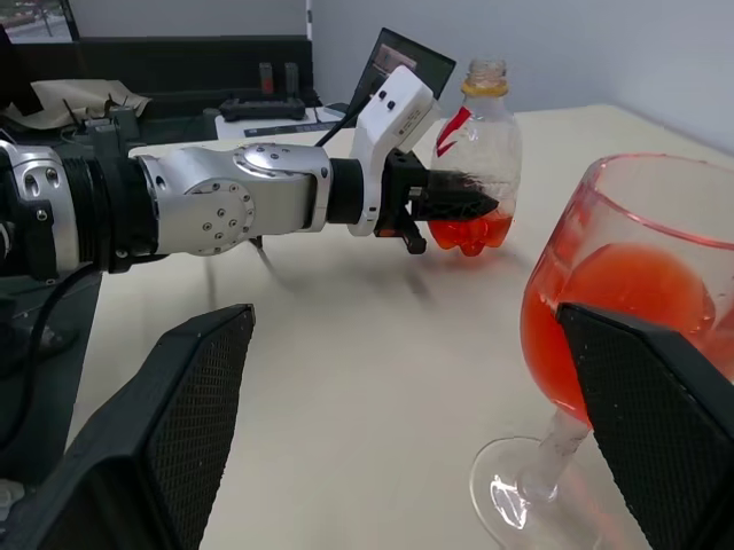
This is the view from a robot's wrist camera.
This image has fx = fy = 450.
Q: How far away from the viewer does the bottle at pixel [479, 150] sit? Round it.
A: About 36 centimeters.
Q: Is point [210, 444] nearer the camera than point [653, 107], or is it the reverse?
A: Pretty sure it's point [210, 444].
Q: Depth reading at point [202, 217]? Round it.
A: 28 centimeters from the camera.
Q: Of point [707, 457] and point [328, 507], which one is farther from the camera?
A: point [328, 507]
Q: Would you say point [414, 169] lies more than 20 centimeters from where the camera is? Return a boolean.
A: True
